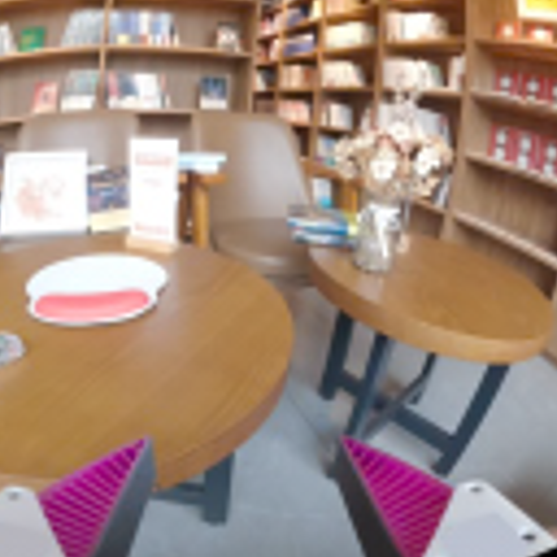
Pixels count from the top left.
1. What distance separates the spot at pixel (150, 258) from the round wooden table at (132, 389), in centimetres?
36.7
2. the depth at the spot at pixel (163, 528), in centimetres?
68.9
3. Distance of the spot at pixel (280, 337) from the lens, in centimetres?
49.4
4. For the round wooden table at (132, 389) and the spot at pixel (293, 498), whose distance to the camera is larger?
spot at pixel (293, 498)
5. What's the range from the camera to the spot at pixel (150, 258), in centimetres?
68.0
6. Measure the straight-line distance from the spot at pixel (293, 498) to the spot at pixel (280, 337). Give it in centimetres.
57.6
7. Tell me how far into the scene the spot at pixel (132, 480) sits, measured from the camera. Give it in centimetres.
11.3
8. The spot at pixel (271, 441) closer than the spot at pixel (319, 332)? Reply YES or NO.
YES
